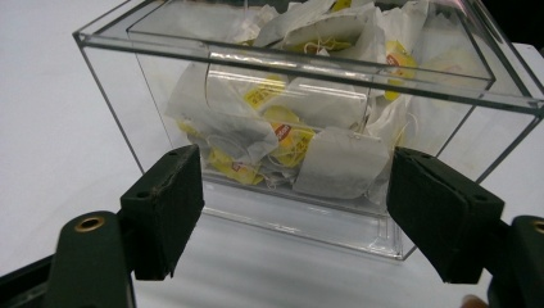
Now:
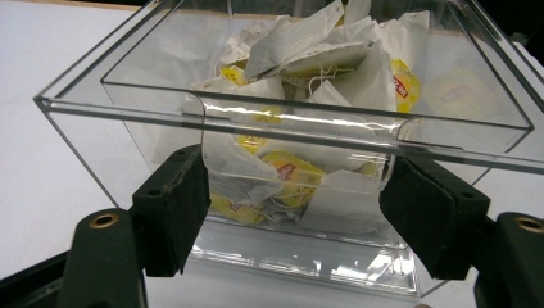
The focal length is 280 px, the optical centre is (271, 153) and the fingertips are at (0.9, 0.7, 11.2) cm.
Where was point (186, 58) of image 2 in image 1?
[203, 35]
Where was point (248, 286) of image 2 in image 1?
[249, 241]
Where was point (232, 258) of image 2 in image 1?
[236, 216]
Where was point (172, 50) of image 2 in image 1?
[191, 27]
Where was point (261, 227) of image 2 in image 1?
[259, 190]
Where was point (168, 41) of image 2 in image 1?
[188, 20]
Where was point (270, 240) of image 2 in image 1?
[268, 203]
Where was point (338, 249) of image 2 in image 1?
[330, 215]
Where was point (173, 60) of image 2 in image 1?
[191, 35]
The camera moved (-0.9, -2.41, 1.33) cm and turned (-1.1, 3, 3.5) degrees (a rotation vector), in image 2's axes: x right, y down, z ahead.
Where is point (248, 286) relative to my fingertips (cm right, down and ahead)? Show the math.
Match in image 1: (249, 241)
Lens distortion: small
Corrected for the turn = (249, 241) rotated by (1.1, -3, -3.5) degrees = (240, 237)
Parallax in y = 237 - 286 = -49 px
Pixels from centre = 237 - 153 = 84 px
Depth = (focal length * move down - pixels from centre * move ahead) / parallax = (280 * (-2.41) - 84 * 1.33) / (-49) = (-674.8 - 111.72) / (-49) = -786.52 / (-49) = 16.1 cm
Right of the camera = (x - centre x) * depth / focal length = (248 - 271) * 16.1 / 280 = -1.3 cm
Down from the camera = (y - centre y) * depth / focal length = (286 - 153) * 16.1 / 280 = 7.6 cm
Offset = (right, down, depth) - fingertips = (-1.3, 7.6, 16.1) - (0.9, 0.7, 11.2) = (-2.2, 6.9, 4.9) cm
Between the fingers? no
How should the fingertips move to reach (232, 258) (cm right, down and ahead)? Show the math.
Match in image 1: (236, 216)
Lens distortion: small
Corrected for the turn = (236, 216) rotated by (1.1, -3, -3.5) degrees = (225, 213)
Parallax in y = 213 - 258 = -45 px
Pixels from centre = 213 - 153 = 60 px
Depth = (focal length * move down - pixels from centre * move ahead) / parallax = (280 * (-2.41) - 60 * 1.33) / (-45) = (-674.8 - 79.8) / (-45) = -754.6 / (-45) = 16.8 cm
Right of the camera = (x - centre x) * depth / focal length = (232 - 271) * 16.8 / 280 = -2.3 cm
Down from the camera = (y - centre y) * depth / focal length = (258 - 153) * 16.8 / 280 = 6.3 cm
Offset = (right, down, depth) - fingertips = (-2.3, 6.3, 16.8) - (0.9, 0.7, 11.2) = (-3.2, 5.6, 5.6) cm
Between the fingers? no
